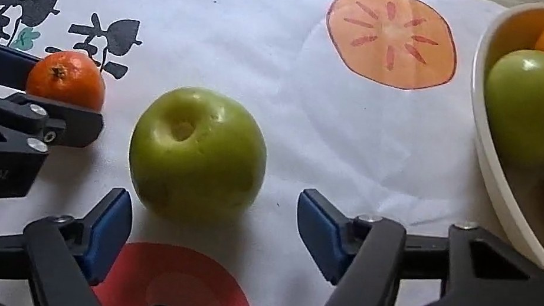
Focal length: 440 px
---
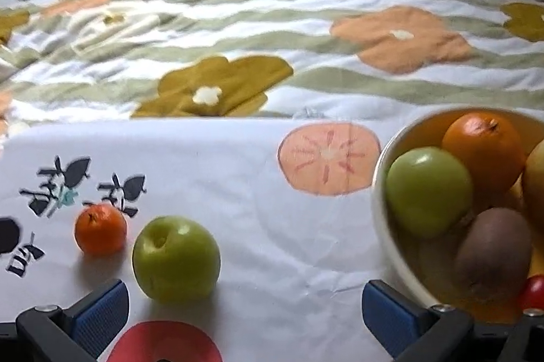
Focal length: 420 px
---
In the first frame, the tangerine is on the left.
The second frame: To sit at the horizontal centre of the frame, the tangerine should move left.
